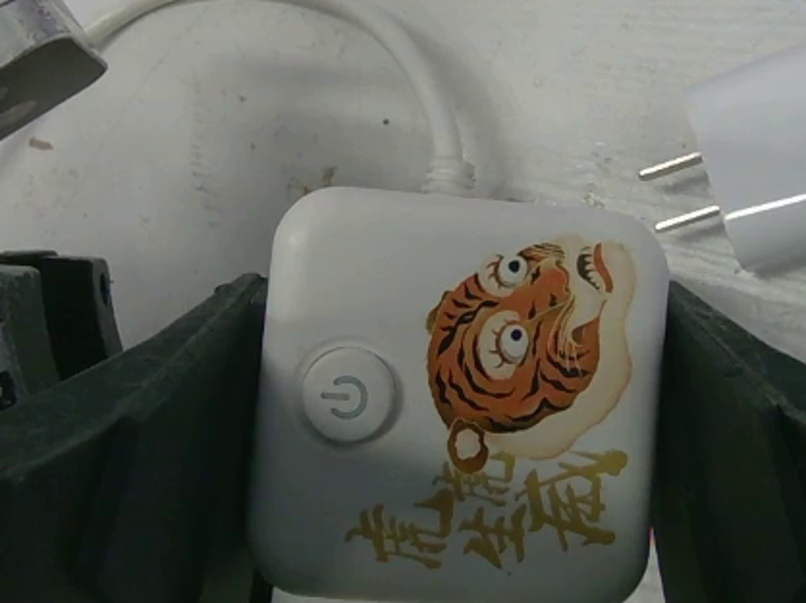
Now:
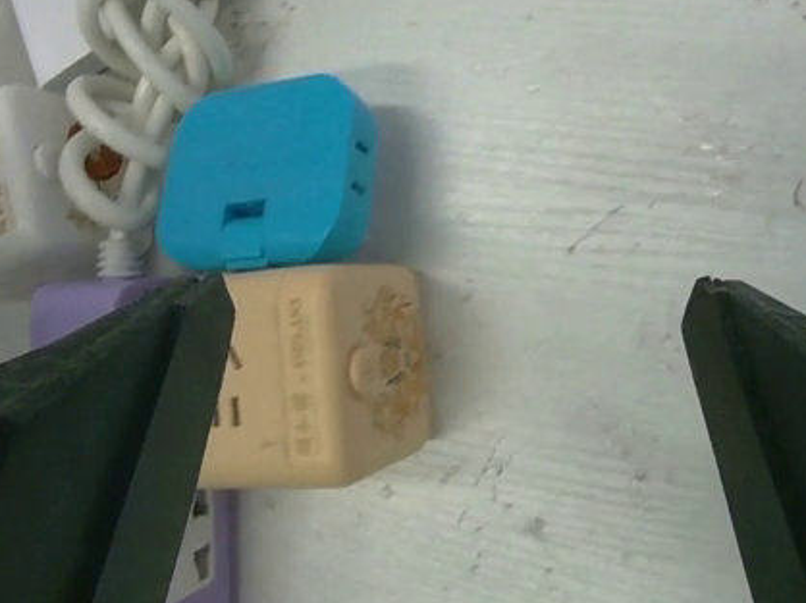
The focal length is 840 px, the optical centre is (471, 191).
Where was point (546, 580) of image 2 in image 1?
out of view
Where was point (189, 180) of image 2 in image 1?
hidden
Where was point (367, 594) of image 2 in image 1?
out of view
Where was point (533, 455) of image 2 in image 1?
out of view
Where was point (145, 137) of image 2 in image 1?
hidden
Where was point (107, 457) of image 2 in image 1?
on the gripper
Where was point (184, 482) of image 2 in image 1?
on the gripper
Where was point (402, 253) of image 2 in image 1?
hidden
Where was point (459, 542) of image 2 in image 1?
out of view
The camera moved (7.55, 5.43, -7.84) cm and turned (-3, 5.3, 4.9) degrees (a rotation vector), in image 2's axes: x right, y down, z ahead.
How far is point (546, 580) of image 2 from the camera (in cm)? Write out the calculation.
In image 1: out of view, so can't triangulate
Depth ≈ 24.3 cm
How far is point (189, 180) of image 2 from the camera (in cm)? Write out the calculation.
In image 1: hidden, so can't triangulate
Depth ≈ 25.3 cm
